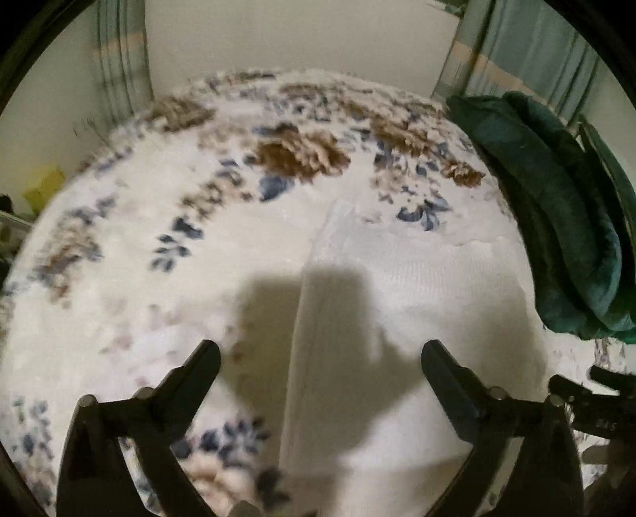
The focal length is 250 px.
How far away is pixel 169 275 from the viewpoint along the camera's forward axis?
227 millimetres

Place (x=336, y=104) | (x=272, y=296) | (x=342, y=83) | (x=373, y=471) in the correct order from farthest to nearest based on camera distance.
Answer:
(x=342, y=83) > (x=336, y=104) > (x=272, y=296) > (x=373, y=471)

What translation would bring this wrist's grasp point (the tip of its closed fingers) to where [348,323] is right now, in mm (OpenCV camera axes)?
(26, 21, 97)

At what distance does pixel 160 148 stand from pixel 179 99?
28.9 centimetres

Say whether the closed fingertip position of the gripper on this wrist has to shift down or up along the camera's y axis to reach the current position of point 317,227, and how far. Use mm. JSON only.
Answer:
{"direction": "up", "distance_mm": 81}

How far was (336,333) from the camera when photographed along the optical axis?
22.0cm

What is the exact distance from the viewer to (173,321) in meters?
0.203

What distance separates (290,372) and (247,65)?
1197mm

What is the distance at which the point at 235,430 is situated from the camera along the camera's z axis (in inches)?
6.46

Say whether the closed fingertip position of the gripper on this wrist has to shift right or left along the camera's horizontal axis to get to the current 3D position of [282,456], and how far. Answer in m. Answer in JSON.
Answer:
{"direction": "left", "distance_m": 0.033}

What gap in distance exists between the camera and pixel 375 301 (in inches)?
9.62

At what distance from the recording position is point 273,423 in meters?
0.174

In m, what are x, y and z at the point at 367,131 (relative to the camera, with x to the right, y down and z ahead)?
(0.092, -0.266, 0.423)

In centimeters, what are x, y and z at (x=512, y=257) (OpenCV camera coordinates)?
(32.7, -1.3, 32.0)

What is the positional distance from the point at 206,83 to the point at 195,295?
0.719 meters

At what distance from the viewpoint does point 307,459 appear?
6.11 inches

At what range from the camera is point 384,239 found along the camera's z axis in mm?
292

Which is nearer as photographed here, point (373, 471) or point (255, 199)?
point (373, 471)

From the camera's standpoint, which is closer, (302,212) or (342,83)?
(302,212)

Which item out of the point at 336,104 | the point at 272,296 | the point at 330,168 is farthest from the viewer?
the point at 336,104

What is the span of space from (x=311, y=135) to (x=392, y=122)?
8.47 inches

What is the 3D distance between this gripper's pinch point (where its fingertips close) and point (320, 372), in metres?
0.089

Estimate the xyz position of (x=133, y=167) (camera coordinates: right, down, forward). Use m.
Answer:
(-0.331, -0.173, 0.307)

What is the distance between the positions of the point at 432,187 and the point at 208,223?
348 mm

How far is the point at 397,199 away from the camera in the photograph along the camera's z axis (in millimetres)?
336

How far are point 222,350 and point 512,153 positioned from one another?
0.629 metres
